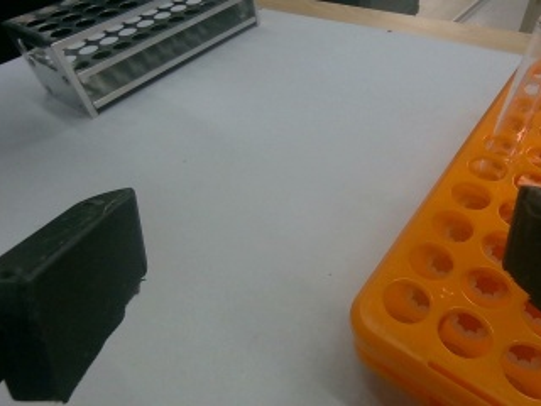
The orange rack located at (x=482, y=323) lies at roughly 13.1 cm from the camera.
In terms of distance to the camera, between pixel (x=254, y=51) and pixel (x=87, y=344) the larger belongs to pixel (x=254, y=51).
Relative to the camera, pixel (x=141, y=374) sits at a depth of 18.8 cm.
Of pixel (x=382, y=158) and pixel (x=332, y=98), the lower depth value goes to pixel (x=382, y=158).
